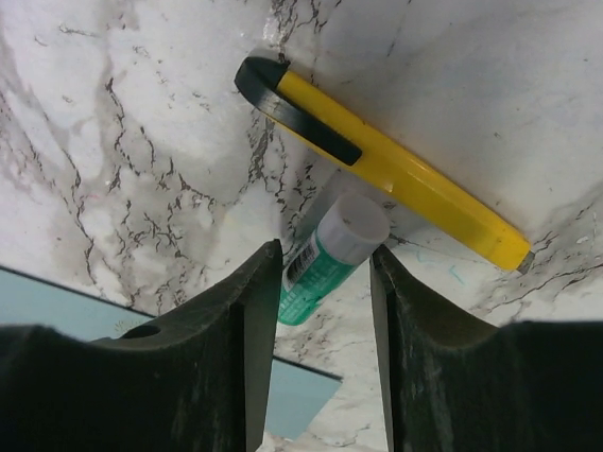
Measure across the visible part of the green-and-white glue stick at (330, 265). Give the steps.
Real span ≈ 1.8 cm
Endpoints: (306, 241), (345, 279)
Span in pixels = √((345 − 306)² + (279 − 241)²) = 54 px
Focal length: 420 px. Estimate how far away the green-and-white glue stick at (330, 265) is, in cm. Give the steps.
Depth = focal length × real span ÷ span in pixels = 420 × 1.8 ÷ 54 = 14.0 cm
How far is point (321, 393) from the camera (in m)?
0.241
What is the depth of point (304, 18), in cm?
10.2
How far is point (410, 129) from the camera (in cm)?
11.8
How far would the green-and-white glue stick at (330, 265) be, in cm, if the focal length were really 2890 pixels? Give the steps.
Depth = focal length × real span ÷ span in pixels = 2890 × 1.8 ÷ 54 = 96.3 cm
